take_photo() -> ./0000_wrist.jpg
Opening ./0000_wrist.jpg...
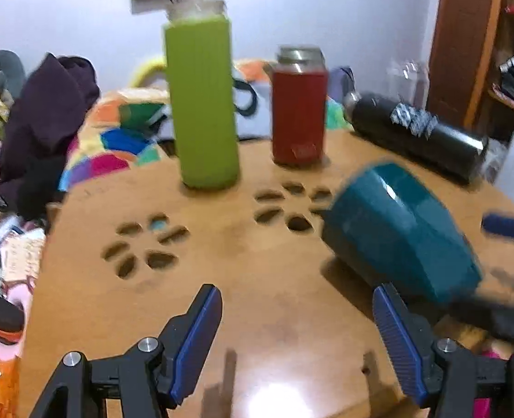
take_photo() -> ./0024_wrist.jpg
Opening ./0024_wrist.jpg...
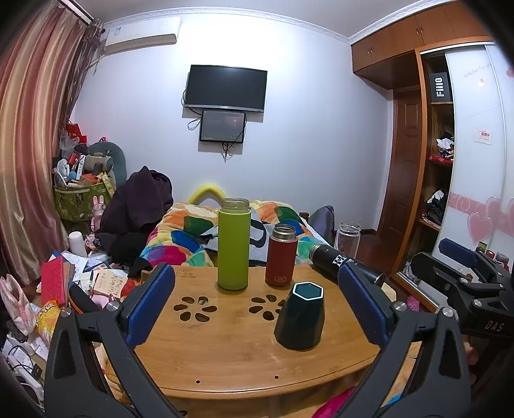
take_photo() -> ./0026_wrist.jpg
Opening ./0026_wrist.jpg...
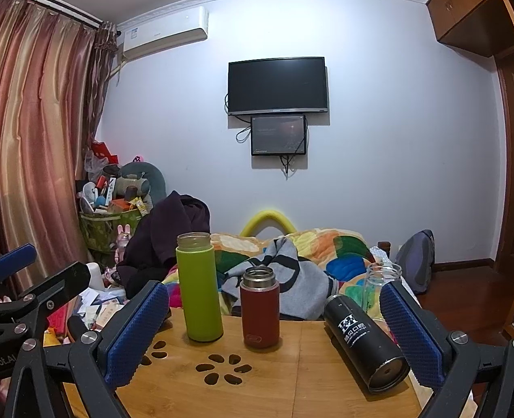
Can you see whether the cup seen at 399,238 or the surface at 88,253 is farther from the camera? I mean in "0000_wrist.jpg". the surface at 88,253
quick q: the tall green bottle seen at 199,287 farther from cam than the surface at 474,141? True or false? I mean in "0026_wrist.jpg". false
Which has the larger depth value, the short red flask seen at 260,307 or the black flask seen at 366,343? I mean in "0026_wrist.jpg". the short red flask
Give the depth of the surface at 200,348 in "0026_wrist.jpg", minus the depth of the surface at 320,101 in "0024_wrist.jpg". -1.454 metres
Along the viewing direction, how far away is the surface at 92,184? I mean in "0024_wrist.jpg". 1.184 metres
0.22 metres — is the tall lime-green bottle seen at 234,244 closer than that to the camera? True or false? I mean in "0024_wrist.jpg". false
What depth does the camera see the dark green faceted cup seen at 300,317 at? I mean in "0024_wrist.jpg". 0.226 metres
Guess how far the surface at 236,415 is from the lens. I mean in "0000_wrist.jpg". 0.113 metres
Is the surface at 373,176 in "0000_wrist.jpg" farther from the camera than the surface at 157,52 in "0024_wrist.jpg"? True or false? false
